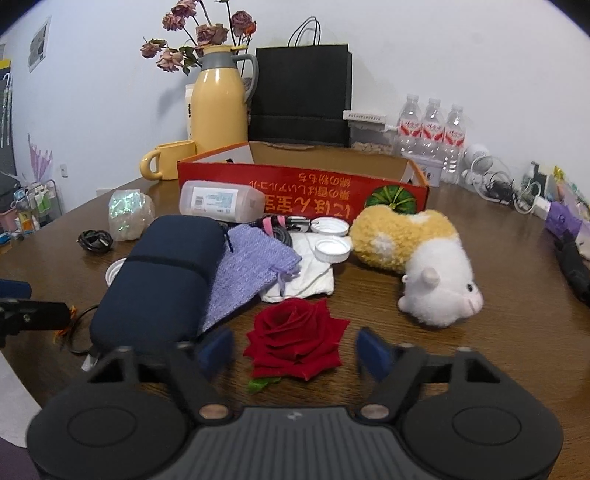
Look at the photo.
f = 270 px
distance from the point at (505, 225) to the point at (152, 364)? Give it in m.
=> Roughly 0.560 meters.
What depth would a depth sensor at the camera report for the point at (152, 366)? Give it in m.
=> Roughly 0.076 meters.
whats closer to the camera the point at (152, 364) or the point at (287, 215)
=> The point at (152, 364).
